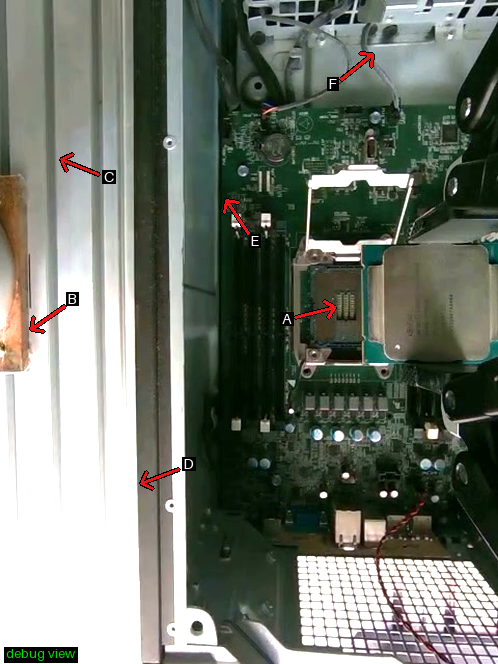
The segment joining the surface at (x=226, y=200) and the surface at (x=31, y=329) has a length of 19.0 centimetres.
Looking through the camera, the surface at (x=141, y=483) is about 15.8 centimetres away.
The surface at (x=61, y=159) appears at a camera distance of 32.5 centimetres.
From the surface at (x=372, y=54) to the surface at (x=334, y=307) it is 19.2 centimetres.
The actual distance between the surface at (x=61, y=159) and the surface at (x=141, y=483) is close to 28.0 centimetres.
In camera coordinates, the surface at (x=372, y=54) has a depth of 30.3 centimetres.
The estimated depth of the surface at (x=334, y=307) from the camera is 29.5 centimetres.
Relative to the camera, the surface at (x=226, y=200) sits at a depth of 30.1 centimetres.
